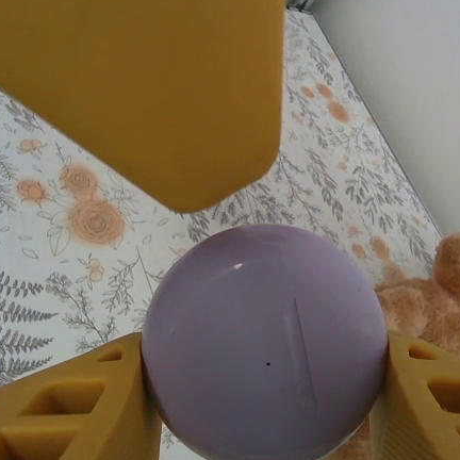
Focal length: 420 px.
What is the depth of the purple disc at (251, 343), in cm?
8.1
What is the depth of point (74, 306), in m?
0.310
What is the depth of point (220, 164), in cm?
6.8
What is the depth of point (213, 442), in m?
0.077
